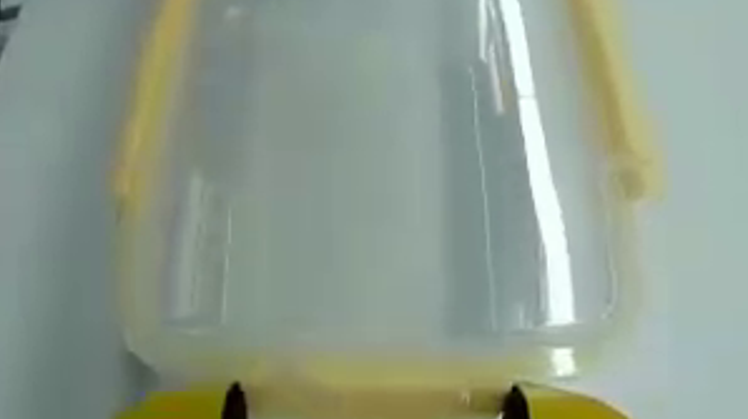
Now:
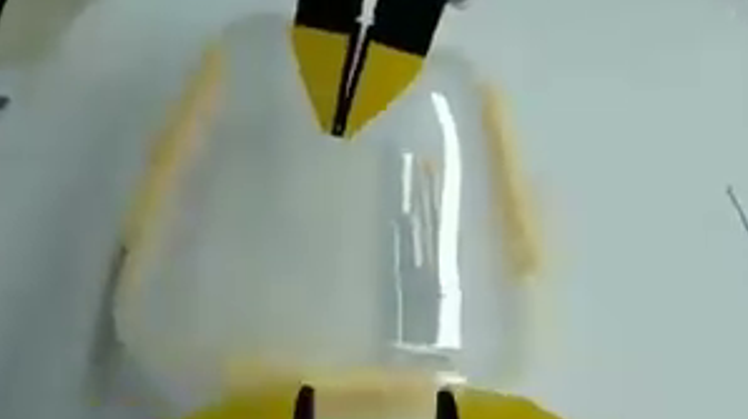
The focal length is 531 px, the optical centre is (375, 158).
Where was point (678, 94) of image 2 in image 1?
out of view
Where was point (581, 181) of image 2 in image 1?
[680, 9]
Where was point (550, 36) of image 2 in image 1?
out of view
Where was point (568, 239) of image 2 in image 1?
[671, 85]
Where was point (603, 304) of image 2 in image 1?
[714, 170]
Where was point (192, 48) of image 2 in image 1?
out of view
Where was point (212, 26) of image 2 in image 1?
out of view
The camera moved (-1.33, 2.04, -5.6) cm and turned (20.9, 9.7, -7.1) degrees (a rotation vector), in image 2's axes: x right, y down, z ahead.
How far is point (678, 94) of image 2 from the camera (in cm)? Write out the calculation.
In image 1: out of view, so can't triangulate
Depth by eye ≈ 50.3 cm
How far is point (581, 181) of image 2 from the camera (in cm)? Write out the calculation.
In image 1: (680, 9)
Lens distortion: too large to triangulate
Depth by eye ≈ 35.5 cm
